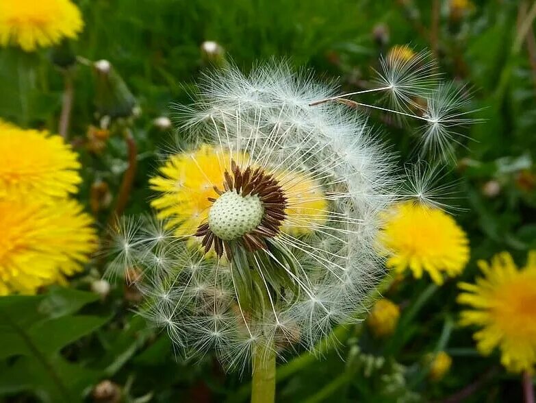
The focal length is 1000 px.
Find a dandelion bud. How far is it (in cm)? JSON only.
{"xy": [111, 92], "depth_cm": 29.5}
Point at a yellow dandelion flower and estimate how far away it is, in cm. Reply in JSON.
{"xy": [201, 192], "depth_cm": 24.8}
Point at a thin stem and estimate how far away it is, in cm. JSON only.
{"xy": [126, 177], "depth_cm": 30.2}
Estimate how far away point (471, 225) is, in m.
0.35
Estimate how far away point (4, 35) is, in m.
0.31
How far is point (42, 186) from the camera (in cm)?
27.0
